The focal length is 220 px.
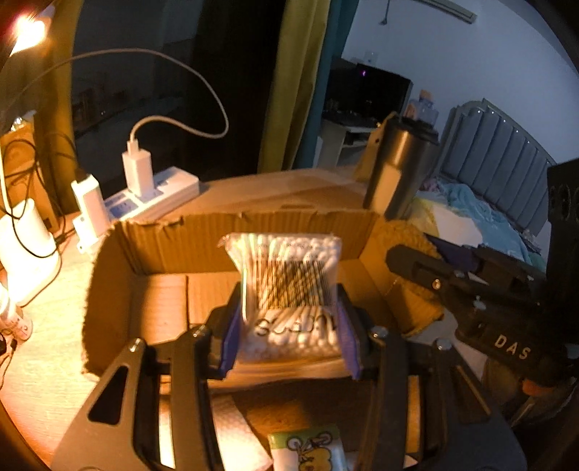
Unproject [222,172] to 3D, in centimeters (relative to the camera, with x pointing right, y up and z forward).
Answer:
(-25.0, 23.6, 80.0)

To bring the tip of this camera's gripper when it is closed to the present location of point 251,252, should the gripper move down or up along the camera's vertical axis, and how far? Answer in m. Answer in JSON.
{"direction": "up", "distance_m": 0.026}

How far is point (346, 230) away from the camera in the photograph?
0.725ft

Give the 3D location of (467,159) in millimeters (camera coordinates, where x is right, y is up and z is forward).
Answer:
(1524, 636, 1333)

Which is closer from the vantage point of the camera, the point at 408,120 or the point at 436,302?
the point at 436,302

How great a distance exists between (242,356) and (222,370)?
2.5 centimetres

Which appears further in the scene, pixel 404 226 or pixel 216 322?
pixel 404 226

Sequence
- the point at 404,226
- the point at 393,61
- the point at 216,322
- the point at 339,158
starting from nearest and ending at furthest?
the point at 216,322 → the point at 404,226 → the point at 339,158 → the point at 393,61

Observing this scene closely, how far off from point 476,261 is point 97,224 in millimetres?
343

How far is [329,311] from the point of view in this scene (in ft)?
0.328

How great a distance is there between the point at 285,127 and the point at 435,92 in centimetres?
151.6

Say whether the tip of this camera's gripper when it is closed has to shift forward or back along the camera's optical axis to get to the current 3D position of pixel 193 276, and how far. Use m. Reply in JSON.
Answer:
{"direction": "forward", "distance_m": 0.065}

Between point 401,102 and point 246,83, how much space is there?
1184 millimetres

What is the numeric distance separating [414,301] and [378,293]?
5.1 cm

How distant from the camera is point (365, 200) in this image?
33.7 centimetres

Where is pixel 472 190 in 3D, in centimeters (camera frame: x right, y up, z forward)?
(163.9, 39.3, 142.4)

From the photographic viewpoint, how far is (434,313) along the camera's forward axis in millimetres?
138

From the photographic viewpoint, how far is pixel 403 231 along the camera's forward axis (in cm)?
12.9

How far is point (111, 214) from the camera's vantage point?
204 mm

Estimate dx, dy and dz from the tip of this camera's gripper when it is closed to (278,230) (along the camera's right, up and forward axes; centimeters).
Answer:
(-0.8, 3.8, 6.6)

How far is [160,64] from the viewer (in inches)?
14.97

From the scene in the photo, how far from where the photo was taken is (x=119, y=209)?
21.4 cm

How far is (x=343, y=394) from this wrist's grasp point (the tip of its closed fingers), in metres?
0.104

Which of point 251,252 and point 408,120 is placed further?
point 408,120

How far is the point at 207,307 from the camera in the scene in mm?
176

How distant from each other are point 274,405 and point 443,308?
147 millimetres

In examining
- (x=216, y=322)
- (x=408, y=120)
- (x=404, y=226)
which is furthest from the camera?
(x=408, y=120)
